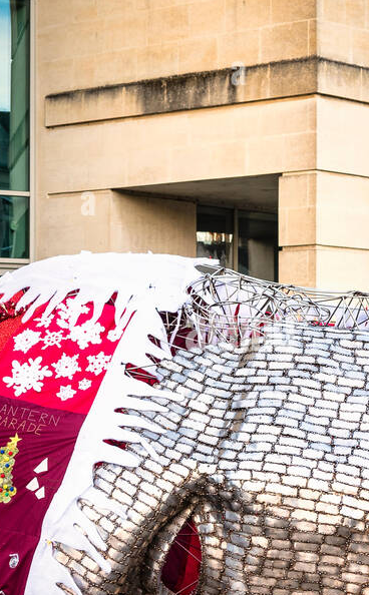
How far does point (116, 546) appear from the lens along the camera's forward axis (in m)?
5.92

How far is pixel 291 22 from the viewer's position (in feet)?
54.2

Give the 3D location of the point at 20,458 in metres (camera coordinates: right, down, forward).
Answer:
(-0.74, 0.73, 6.30)

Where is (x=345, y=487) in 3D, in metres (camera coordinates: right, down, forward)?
(0.68, 0.80, 5.79)

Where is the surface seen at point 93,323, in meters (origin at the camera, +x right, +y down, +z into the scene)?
(-0.43, 0.12, 6.62)

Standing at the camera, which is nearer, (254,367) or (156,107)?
(254,367)

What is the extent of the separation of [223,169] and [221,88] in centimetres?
98

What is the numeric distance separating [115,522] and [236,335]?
1.27 meters

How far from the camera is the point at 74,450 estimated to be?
20.1 ft

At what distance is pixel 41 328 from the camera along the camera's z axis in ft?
22.1

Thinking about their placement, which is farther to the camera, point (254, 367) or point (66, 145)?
point (66, 145)

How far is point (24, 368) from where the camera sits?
258 inches

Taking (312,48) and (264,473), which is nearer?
(264,473)

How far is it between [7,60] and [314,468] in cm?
1474

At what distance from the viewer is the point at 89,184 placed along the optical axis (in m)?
18.7

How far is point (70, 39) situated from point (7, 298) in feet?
40.8

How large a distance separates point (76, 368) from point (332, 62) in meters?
10.6

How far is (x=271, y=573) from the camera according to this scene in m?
5.82

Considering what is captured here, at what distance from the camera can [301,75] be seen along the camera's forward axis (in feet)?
53.5

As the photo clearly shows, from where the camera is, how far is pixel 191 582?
20.9 feet

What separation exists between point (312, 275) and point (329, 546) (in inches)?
416
